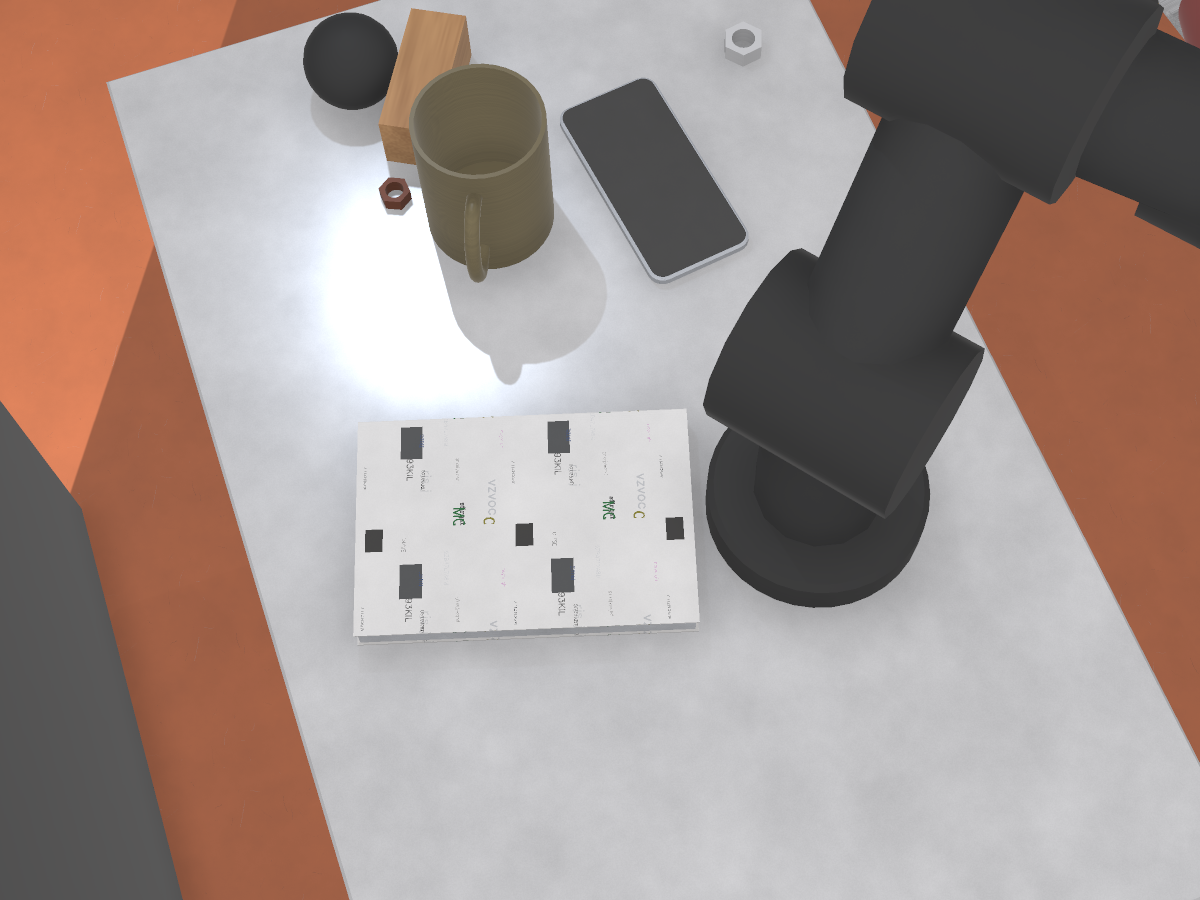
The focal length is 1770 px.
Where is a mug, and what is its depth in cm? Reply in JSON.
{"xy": [481, 140], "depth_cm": 121.5}
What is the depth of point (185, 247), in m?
1.220
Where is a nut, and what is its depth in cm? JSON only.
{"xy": [392, 186], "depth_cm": 123.1}
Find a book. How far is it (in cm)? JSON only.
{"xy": [524, 527], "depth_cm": 111.0}
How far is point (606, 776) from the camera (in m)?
1.063
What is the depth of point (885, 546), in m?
1.082
